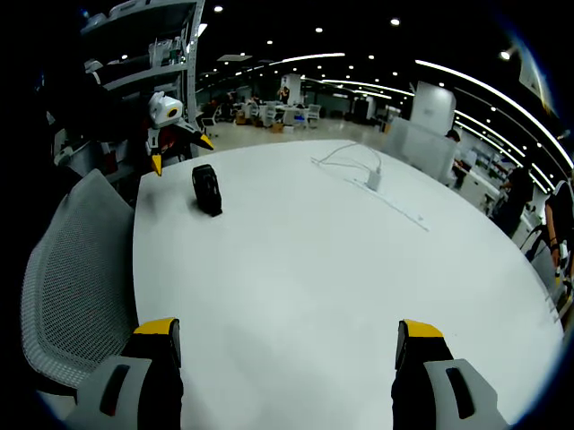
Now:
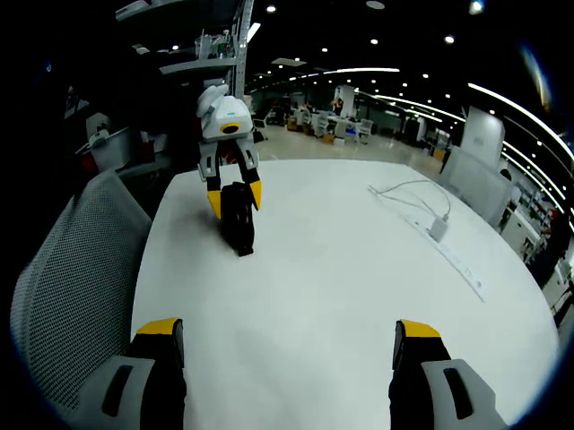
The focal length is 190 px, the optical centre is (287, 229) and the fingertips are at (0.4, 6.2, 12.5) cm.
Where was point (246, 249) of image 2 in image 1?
[216, 214]
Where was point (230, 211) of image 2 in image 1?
[202, 185]
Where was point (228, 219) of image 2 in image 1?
[200, 194]
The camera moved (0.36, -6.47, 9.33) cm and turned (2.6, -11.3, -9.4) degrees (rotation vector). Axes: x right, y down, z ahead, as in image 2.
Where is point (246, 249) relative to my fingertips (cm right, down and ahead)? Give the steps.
Match in image 1: (216, 214)
Lens distortion: too large to triangulate
Depth ≈ 28.4 cm
Right of the camera ≈ -6.3 cm
Down from the camera ≈ 3.1 cm
Offset = (right, down, depth) - fingertips = (-6.3, 3.1, 28.4) - (0.4, 6.2, 12.5) = (-6.7, -3.1, 15.9) cm
Is that point where the fingertips would close? no
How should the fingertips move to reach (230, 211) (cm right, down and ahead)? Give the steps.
Match in image 1: (202, 185)
Lens distortion: too large to triangulate
Depth ≈ 27.2 cm
Right of the camera ≈ -8.5 cm
Down from the camera ≈ -2.6 cm
Offset = (right, down, depth) - fingertips = (-8.5, -2.6, 27.2) - (0.4, 6.2, 12.5) = (-8.9, -8.8, 14.7) cm
Is that point where the fingertips would close? no
